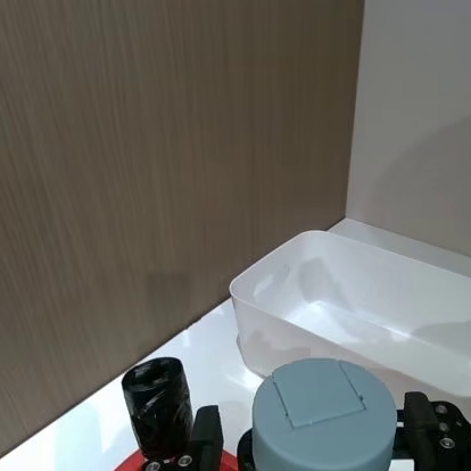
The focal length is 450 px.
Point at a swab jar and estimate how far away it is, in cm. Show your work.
Location: (323, 427)
Edge pixels: (252, 440), (395, 427)
Size in the image = sqrt((395 - 252)^2 + (440 - 427)^2) = 144 px
True size ≈ 5.1 cm
Depth = focal length * true size / size in the image = 450 * 5.1 / 144 = 15.9 cm
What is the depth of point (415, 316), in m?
0.608
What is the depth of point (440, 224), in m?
0.822
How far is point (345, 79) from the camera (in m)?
0.761
